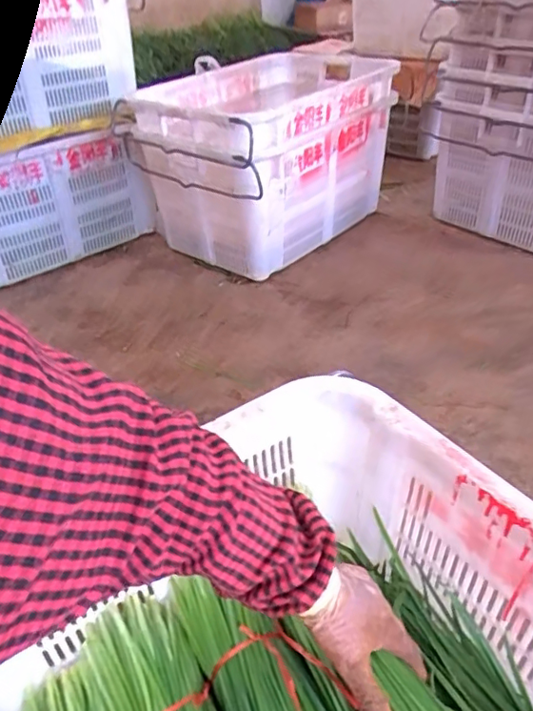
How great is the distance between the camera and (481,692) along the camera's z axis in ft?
1.765

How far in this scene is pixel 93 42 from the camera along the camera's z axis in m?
1.295

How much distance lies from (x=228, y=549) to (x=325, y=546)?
0.295 feet

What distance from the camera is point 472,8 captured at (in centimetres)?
120.2

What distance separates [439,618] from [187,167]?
1.069m

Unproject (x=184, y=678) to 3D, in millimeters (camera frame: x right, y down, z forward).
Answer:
(-76, 296, 503)

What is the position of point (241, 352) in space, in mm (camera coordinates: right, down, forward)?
(-55, -7, 1196)

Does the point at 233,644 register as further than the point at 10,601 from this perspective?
Yes

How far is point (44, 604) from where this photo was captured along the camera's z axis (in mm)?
296

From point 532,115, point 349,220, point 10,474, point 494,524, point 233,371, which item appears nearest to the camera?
point 10,474

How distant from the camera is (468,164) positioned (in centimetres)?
147.5

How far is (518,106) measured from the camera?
1.287 meters

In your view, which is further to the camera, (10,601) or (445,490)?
(445,490)

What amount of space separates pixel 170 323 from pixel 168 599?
0.836 meters

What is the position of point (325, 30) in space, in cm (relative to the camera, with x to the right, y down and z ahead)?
(27.7, -151.5, 255.1)

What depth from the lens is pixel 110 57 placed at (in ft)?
4.336

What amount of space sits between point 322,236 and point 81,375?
121.8 centimetres

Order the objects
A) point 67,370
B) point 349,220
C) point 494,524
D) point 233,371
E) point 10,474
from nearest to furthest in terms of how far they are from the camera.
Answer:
point 10,474
point 67,370
point 494,524
point 233,371
point 349,220

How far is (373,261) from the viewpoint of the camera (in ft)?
4.839

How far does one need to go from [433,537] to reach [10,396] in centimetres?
44.1

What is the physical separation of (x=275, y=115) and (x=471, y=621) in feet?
3.299

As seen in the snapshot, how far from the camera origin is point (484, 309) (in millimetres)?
1305

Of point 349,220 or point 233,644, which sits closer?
point 233,644
